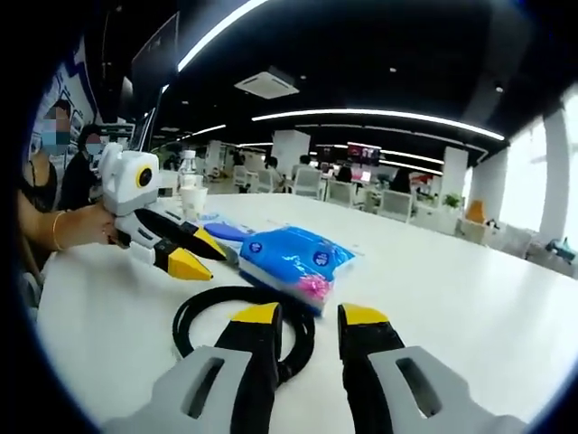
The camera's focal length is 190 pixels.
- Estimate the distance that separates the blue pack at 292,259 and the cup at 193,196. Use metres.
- ~0.335 metres
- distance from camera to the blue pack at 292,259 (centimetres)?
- ~22.3 centimetres
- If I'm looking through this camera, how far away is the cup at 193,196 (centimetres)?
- ~41.1 centimetres
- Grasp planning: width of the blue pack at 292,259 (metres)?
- ~0.082 metres
